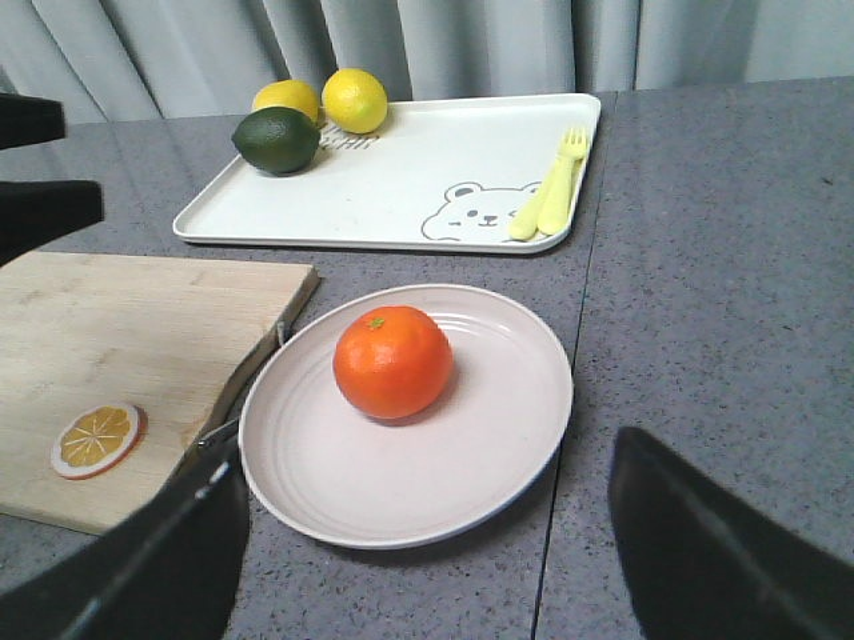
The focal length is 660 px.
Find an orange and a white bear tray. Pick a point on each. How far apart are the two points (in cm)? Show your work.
Orange: at (392, 360), depth ≈ 36.9 cm
White bear tray: at (441, 180), depth ≈ 61.5 cm
Difference in the image plane ≈ 15.1 cm
Depth difference = 61.5 - 36.9 = 24.6 cm
Total distance = sqrt(difference in the image plane^2 + depth difference^2) = sqrt(15.1^2 + 24.6^2) = 28.9 cm
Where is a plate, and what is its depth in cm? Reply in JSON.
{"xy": [356, 480], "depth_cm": 37.0}
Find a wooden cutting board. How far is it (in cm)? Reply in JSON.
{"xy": [167, 336], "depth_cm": 49.0}
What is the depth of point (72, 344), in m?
0.503
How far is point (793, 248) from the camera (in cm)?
45.5
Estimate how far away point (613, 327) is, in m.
0.430
